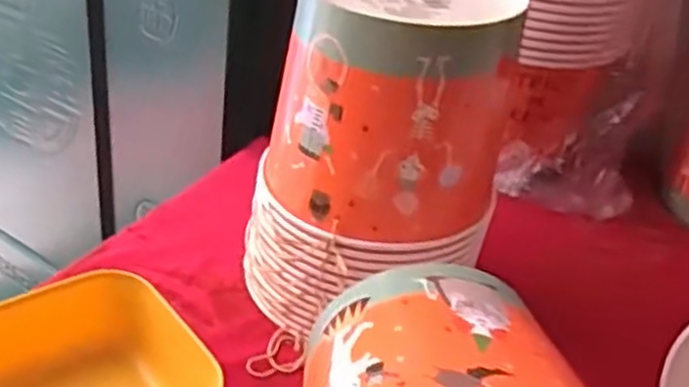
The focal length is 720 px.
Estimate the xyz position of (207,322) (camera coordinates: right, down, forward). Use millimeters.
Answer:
(-101, 95, 519)

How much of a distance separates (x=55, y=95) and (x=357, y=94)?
2.005ft

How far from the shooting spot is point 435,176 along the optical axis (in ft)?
1.476

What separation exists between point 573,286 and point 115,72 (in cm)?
53.9

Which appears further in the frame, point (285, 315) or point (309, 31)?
point (285, 315)

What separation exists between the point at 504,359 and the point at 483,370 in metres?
0.015

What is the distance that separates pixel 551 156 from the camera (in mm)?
698

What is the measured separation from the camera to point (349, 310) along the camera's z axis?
1.260 feet

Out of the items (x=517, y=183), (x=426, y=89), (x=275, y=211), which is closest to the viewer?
(x=426, y=89)

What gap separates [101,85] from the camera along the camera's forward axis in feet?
2.729

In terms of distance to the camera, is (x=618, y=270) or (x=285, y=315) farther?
(x=618, y=270)

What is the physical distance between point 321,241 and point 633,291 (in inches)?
13.95

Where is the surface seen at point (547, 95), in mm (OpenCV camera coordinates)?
(169, -82, 681)

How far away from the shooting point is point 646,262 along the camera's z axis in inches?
27.07

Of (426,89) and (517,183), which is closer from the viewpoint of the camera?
(426,89)

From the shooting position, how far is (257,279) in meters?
0.525

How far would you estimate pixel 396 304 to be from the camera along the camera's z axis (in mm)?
369

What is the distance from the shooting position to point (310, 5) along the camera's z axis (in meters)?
0.450

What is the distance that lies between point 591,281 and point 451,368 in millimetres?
435

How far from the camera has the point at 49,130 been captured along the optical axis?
37.22 inches

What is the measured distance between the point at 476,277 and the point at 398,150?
8.8 cm

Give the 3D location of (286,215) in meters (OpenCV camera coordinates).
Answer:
(-0.040, 0.015, 0.484)

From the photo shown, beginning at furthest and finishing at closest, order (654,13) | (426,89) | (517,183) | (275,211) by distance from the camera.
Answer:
(517,183)
(654,13)
(275,211)
(426,89)
